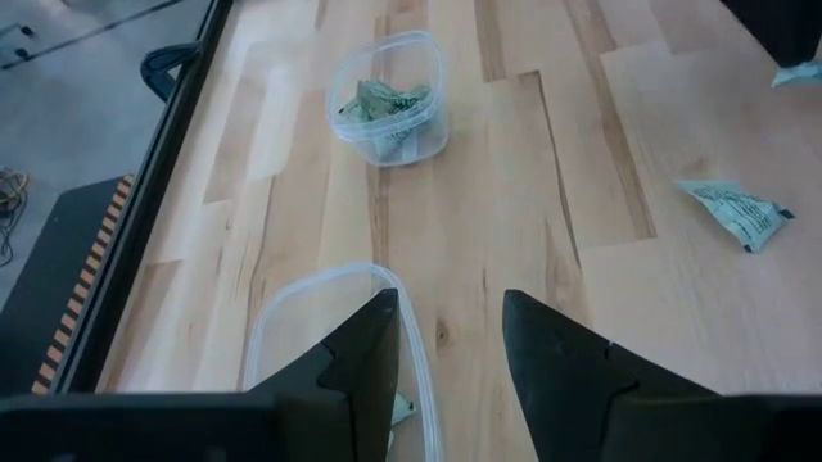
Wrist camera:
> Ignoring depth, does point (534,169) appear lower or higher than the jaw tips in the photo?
higher
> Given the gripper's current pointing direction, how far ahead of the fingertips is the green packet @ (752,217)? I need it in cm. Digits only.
10.4
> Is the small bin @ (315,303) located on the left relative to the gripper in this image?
yep
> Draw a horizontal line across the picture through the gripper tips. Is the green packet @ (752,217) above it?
yep
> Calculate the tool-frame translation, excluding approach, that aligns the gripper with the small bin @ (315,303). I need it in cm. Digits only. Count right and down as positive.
(-7.9, 8.7)
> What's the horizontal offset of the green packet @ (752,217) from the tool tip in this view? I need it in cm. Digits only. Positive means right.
16.1
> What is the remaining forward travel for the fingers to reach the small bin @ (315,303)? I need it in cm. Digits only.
15.7
